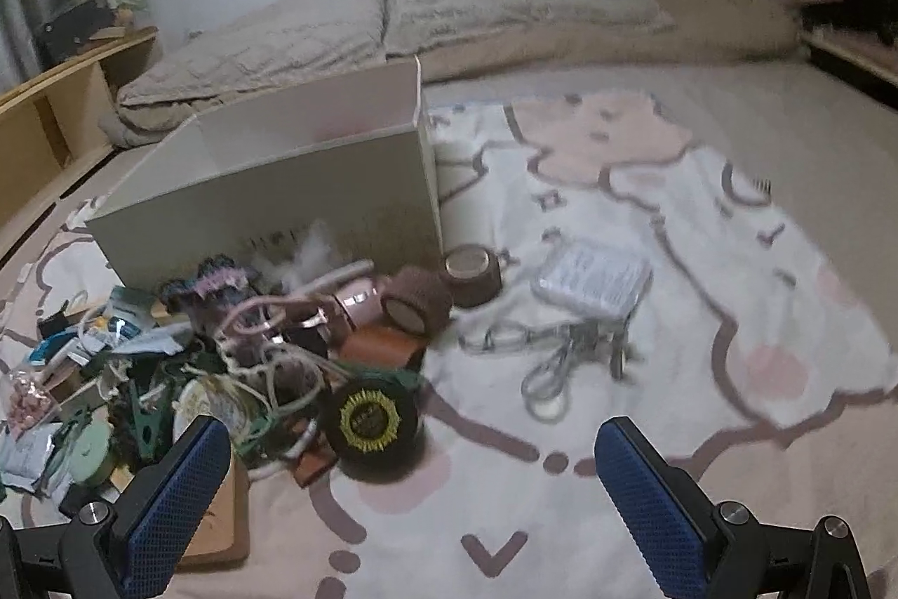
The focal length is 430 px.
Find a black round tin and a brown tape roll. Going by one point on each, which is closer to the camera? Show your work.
Black round tin: at (373, 420), depth: about 20.5 cm
Brown tape roll: at (471, 273), depth: about 27.8 cm
Comparison: 20.5 < 27.8
Closer to the camera: black round tin
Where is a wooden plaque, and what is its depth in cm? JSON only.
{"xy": [222, 522], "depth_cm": 17.5}
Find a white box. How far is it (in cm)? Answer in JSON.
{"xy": [285, 192], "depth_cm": 28.6}
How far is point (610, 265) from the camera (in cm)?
28.5
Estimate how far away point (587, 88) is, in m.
0.659
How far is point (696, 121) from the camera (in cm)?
48.8
